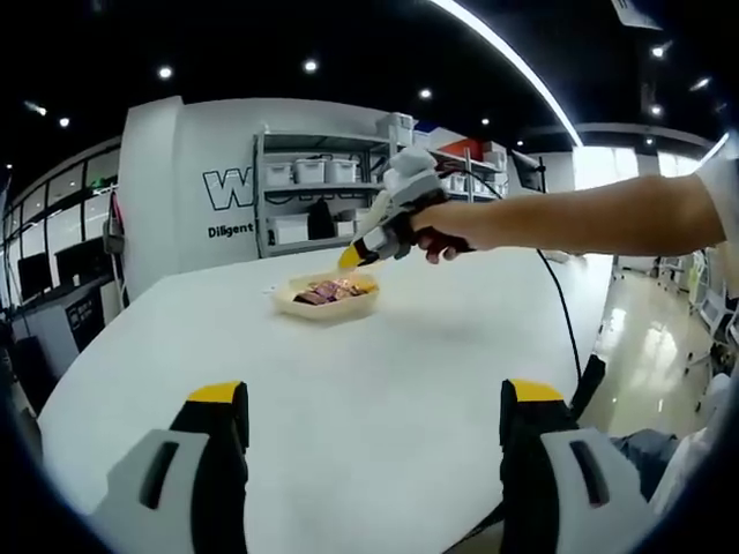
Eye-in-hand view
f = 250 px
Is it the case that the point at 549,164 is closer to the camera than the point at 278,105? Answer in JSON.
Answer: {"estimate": false}
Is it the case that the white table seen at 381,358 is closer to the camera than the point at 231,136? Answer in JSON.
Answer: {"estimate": true}
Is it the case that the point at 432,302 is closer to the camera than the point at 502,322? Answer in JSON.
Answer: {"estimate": false}
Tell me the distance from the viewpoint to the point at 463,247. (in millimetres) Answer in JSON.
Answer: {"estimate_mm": 305}
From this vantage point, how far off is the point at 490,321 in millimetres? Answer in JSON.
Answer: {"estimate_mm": 339}
